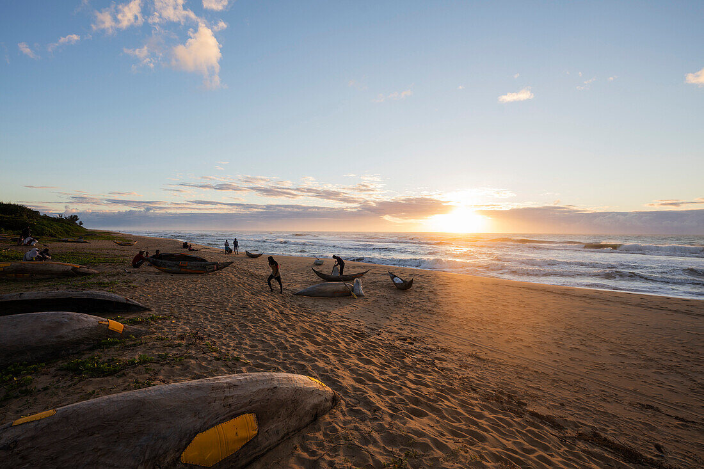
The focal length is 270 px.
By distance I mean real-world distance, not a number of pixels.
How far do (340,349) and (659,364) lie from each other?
8.79 metres

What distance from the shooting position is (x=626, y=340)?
881 cm

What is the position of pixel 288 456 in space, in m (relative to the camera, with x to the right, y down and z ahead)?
(-0.79, 2.77, 3.33)

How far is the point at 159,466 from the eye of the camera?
8.20ft

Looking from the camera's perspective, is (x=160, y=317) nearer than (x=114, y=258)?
Yes

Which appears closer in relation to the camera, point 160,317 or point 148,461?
point 148,461

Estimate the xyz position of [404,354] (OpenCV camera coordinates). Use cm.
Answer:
(142, 322, 716)

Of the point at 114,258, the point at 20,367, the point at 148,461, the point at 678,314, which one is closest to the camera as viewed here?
the point at 148,461

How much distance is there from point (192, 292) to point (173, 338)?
531cm

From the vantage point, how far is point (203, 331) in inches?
264

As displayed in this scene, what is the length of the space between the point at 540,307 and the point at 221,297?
14052mm

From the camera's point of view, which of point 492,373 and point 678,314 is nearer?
point 492,373

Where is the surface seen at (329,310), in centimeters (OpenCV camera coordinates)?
(-89, 306, 1080)

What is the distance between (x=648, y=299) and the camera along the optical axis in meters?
13.6

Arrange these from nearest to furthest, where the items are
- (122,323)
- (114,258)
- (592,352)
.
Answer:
(122,323), (592,352), (114,258)

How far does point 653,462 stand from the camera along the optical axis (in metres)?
4.15

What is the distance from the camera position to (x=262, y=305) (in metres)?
9.91

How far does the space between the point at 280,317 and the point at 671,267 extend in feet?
113

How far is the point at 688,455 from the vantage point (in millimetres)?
4367

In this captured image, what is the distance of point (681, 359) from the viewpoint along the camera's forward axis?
7.61m

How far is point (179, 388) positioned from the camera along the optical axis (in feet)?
10.2

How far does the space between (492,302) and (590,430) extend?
8.73 meters

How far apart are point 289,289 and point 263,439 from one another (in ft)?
35.3
